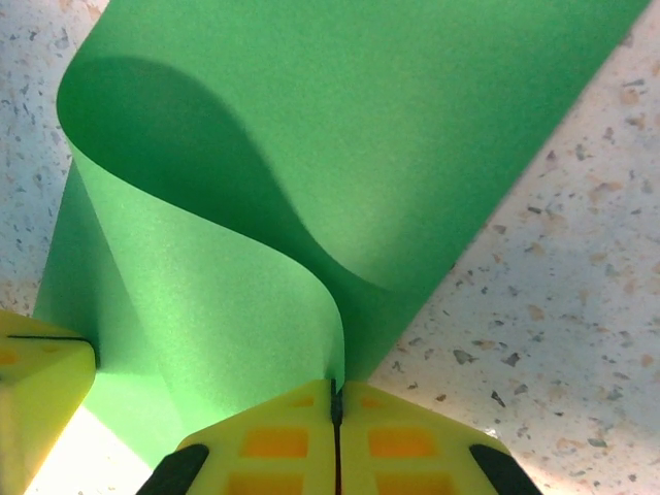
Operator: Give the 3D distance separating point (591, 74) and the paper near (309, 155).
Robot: 5.3 centimeters
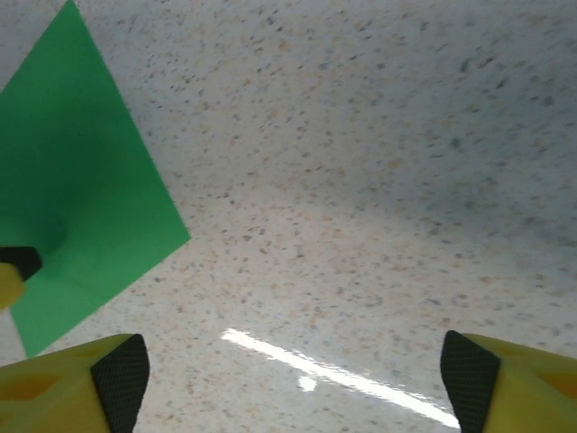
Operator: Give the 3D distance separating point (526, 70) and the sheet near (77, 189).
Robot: 27.0 centimeters
